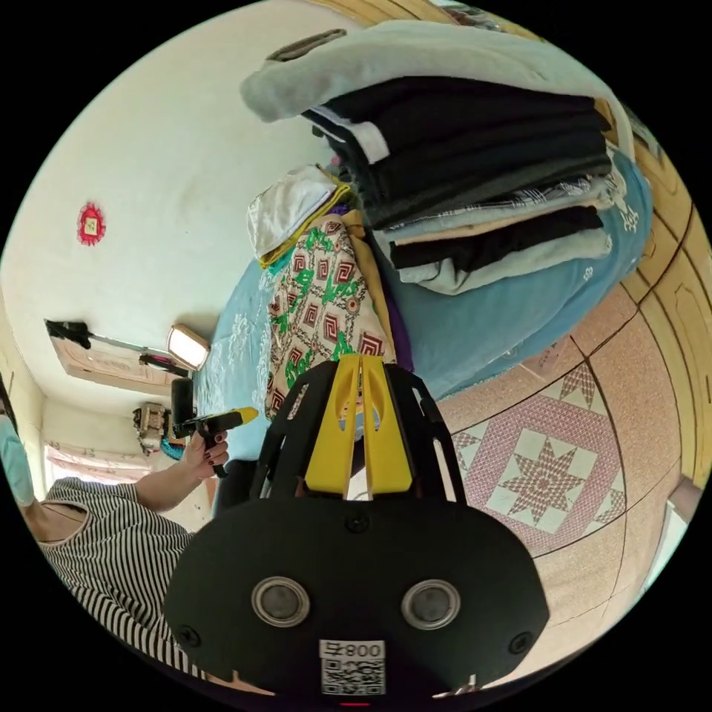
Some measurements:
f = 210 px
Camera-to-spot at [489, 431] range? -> 27.6 inches
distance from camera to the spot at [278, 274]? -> 27.0 inches
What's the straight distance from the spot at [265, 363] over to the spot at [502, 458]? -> 37.8 inches
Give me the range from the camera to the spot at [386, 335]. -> 11.7 inches
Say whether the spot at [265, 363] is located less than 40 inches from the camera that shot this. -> yes
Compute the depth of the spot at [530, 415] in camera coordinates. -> 23.9 inches
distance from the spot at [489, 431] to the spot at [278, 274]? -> 39.4 inches
